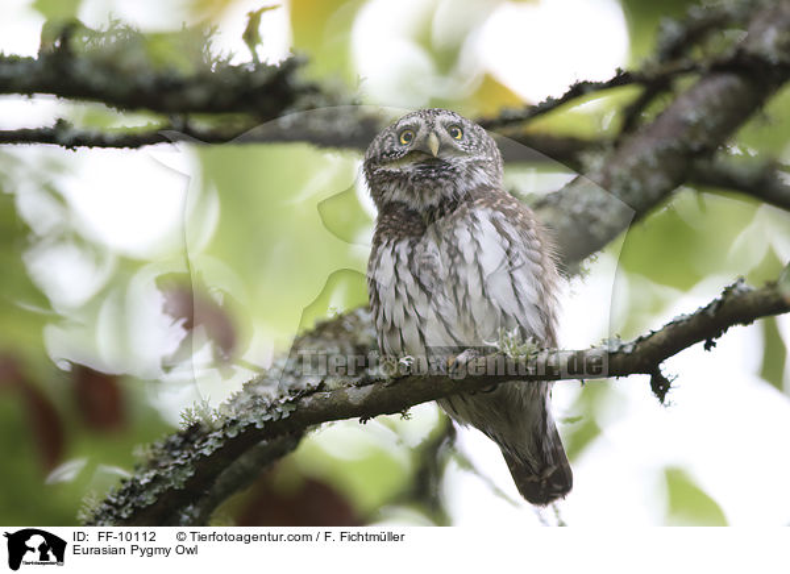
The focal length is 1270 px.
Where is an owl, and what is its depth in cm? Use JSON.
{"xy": [466, 279], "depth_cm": 51.9}
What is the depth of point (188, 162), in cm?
47.2
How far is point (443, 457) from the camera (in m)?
0.651
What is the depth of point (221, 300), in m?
0.465
